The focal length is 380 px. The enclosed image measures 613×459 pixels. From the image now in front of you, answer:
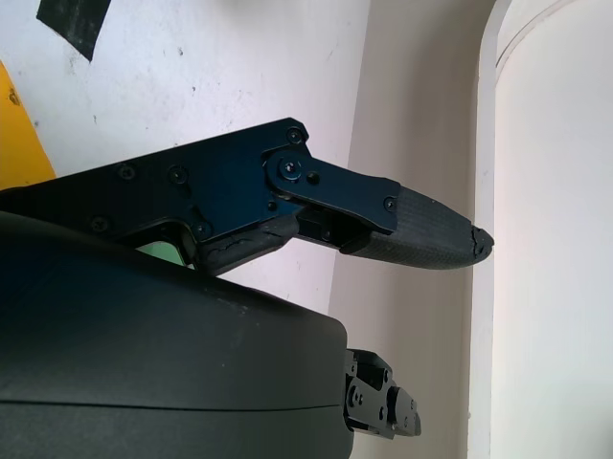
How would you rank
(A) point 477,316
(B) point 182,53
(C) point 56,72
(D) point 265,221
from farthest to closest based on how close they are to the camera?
(A) point 477,316, (B) point 182,53, (C) point 56,72, (D) point 265,221

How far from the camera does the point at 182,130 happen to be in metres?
0.27

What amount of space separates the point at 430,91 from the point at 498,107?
0.19 meters

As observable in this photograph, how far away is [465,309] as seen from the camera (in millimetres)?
707

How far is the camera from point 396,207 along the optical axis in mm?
97

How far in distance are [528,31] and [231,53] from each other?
1001 mm

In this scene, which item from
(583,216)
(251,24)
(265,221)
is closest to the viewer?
(265,221)

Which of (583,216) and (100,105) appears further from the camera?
(583,216)

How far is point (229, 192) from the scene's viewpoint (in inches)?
3.29

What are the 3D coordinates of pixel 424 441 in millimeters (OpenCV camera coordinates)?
(196, 376, 665)

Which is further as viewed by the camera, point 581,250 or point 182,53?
point 581,250

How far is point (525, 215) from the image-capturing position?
2.832 feet

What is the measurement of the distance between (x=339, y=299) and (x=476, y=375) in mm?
270

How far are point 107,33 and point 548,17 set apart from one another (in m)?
1.18

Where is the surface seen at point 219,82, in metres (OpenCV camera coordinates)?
(-0.079, -0.123, 0.311)

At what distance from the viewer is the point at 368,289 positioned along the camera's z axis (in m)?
0.73

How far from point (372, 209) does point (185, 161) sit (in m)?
0.04

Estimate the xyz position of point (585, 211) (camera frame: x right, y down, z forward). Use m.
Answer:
(0.600, -0.042, 0.826)

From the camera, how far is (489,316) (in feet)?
2.21

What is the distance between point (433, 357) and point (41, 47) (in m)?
0.71

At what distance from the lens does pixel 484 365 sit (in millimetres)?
642

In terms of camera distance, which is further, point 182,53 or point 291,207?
point 182,53

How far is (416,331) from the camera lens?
0.71 m
